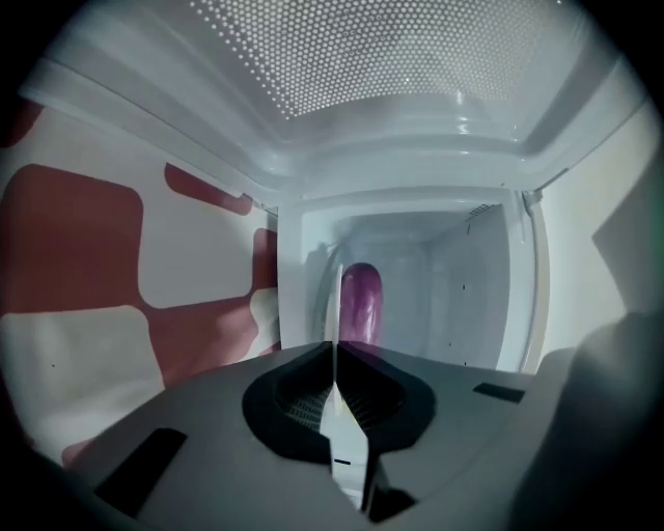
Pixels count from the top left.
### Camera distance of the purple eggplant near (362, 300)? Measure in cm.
About 13.3 cm.

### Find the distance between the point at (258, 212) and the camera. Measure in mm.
About 156 mm.

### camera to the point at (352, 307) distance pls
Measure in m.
About 0.134 m.

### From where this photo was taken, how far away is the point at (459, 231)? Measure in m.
About 0.188 m.

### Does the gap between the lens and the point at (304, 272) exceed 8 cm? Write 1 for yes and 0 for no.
1

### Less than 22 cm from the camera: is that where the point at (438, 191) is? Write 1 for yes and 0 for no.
1

